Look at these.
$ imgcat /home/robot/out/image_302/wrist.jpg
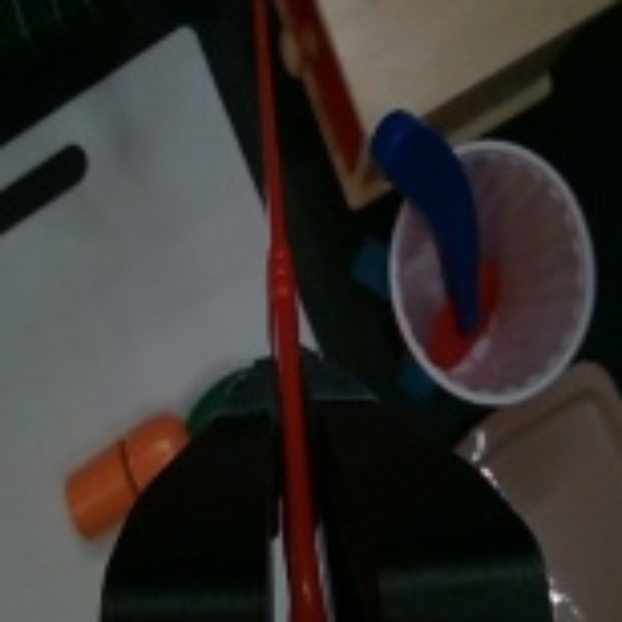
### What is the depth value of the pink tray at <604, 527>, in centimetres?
Approximately 40.4 cm.

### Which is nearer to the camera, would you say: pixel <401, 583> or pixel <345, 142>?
That would be pixel <401, 583>.

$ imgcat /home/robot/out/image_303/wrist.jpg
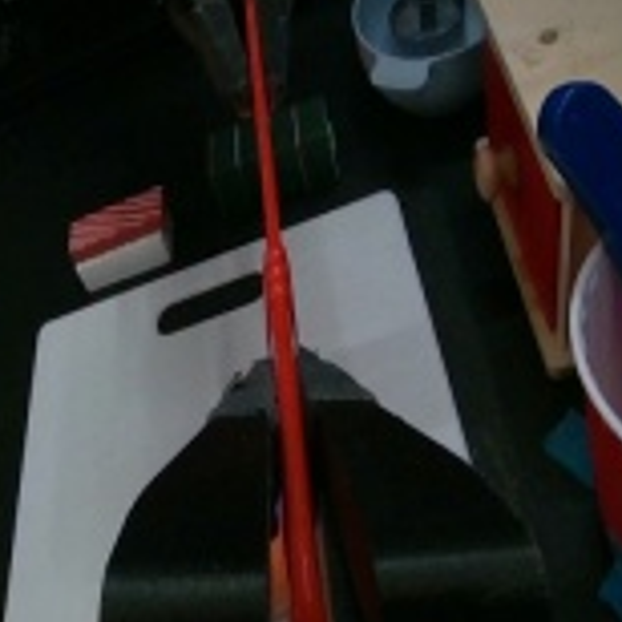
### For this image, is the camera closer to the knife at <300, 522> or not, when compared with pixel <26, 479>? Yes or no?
Yes.

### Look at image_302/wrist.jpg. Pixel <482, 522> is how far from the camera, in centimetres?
7.9 cm, roughly.

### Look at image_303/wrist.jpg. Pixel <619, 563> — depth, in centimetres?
29.7 cm.

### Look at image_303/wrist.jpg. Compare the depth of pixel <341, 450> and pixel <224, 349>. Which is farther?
Pixel <224, 349>, it's more distant.

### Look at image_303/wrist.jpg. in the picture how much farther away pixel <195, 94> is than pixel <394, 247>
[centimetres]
About 17.9 cm.

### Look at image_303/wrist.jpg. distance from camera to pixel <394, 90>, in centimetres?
About 46.2 cm.

